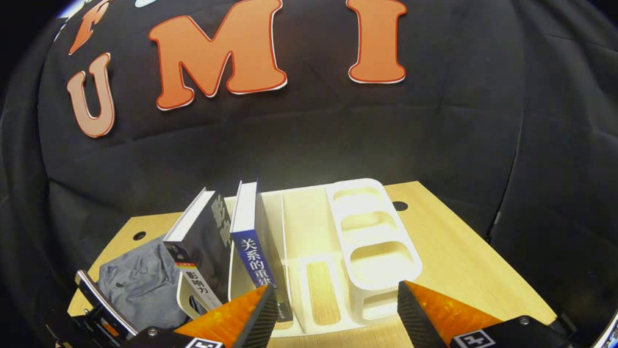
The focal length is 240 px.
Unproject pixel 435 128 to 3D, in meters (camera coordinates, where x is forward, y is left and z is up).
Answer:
(0.662, -0.396, 0.172)

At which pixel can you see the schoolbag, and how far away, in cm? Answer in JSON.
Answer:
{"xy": [139, 285], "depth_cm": 36.7}

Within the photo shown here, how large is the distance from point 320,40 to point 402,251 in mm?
551

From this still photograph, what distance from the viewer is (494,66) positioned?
524 millimetres

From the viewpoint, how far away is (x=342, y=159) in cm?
70.5

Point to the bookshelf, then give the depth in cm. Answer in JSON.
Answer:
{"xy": [370, 244], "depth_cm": 31.8}

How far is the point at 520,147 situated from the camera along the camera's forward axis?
1.966ft

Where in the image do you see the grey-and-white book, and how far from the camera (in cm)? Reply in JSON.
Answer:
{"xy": [205, 244], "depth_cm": 29.2}

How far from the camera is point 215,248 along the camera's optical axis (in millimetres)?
324

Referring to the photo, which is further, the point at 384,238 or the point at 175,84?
the point at 175,84

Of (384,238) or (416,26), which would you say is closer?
(384,238)

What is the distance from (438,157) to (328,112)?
41.9cm

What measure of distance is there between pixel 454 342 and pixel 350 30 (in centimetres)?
65.1

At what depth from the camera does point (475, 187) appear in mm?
733

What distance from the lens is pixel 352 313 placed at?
318 mm

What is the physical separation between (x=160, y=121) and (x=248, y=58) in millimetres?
316

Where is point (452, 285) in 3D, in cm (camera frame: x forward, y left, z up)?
(34.8, -27.6, -24.1)

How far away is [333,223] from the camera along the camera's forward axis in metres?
0.368

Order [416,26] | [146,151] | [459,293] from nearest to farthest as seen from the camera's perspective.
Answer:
1. [459,293]
2. [416,26]
3. [146,151]

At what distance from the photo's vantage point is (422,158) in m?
0.725
